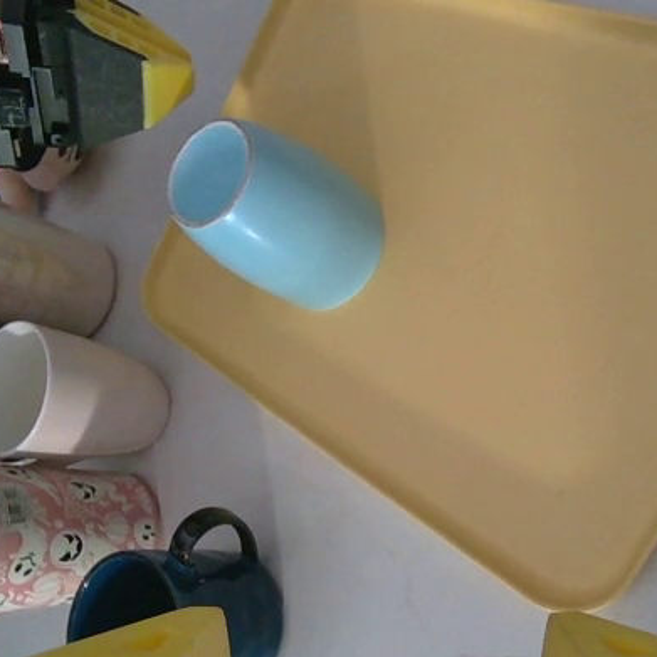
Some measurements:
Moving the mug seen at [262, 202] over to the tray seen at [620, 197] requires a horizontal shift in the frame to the right.
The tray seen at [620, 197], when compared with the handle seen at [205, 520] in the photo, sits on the right.
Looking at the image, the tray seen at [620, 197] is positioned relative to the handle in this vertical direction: up.
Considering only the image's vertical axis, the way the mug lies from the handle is up.
